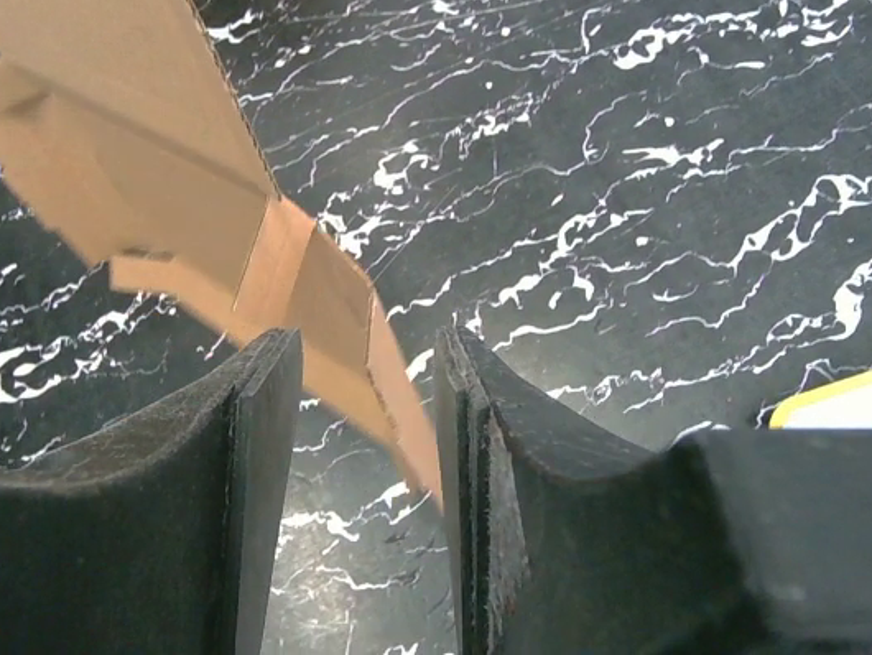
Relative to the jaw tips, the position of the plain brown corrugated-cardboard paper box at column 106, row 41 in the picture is higher.
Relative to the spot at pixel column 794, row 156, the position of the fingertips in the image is lower.
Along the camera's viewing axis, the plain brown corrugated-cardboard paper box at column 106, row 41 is 19.7 cm out.
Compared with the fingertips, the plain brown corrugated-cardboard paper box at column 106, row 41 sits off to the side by 8.0 cm left.
